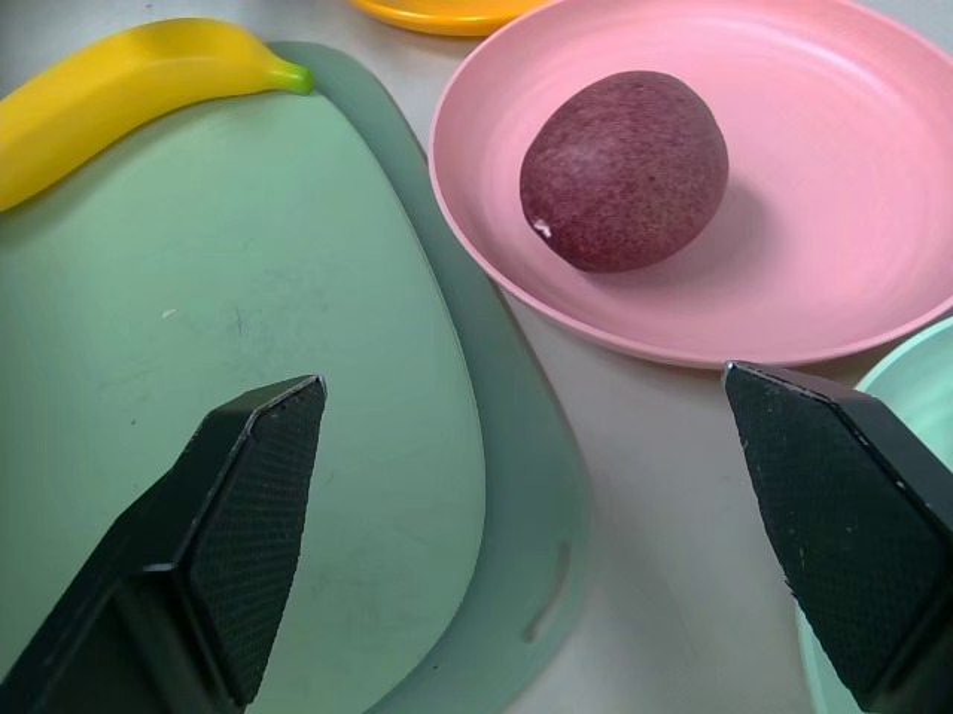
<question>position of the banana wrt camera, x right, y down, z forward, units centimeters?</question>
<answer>(-13.5, -12.5, 25.2)</answer>
